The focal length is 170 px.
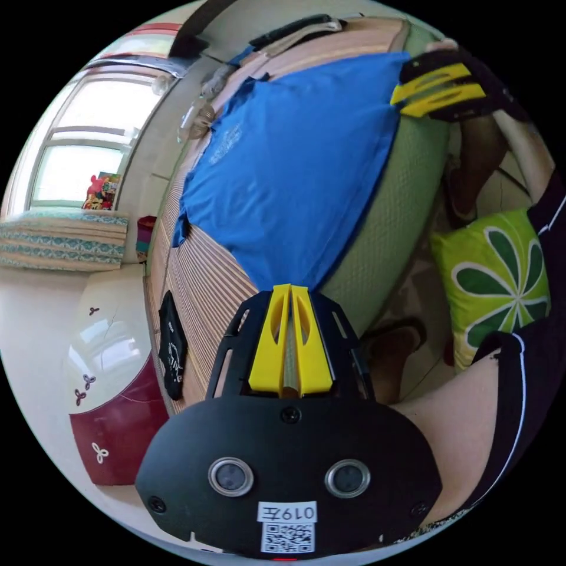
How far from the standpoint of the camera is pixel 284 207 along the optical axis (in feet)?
1.046

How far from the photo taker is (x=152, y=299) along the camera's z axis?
1.556 m

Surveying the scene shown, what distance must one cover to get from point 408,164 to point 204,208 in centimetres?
64.1

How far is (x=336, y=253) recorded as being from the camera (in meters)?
0.260

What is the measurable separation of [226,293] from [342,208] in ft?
1.168

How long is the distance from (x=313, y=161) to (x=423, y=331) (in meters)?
0.876

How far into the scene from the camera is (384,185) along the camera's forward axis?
0.222 meters

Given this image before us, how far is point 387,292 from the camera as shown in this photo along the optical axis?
30.5cm

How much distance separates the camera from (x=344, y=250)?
0.259m

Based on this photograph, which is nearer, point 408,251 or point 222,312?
point 408,251

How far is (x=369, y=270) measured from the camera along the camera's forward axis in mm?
269

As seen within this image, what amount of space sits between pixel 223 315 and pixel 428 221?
1.871ft

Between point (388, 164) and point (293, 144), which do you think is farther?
point (293, 144)

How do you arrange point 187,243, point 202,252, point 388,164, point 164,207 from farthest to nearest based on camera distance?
1. point 164,207
2. point 187,243
3. point 202,252
4. point 388,164

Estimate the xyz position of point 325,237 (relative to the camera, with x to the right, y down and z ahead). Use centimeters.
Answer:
(6.6, -8.6, 27.0)

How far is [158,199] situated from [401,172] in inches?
121.77

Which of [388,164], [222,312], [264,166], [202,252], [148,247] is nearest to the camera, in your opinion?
[388,164]

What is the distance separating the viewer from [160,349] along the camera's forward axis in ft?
3.370

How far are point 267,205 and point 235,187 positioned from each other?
17.6cm

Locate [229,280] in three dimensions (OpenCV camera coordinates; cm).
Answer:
(-15.6, -2.0, 43.7)

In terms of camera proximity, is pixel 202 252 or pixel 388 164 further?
pixel 202 252

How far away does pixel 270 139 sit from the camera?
35.0 centimetres

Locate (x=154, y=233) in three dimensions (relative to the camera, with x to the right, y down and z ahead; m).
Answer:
(-2.022, -0.833, 1.985)
